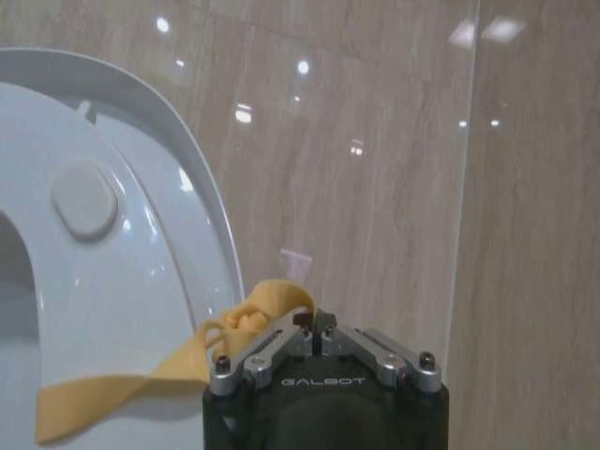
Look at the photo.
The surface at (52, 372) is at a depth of 143 millimetres.
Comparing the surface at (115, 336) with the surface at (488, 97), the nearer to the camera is the surface at (115, 336).
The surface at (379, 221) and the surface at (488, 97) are 228 millimetres apart.
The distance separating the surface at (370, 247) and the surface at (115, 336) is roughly 340 millimetres.
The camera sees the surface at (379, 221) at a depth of 423 millimetres.
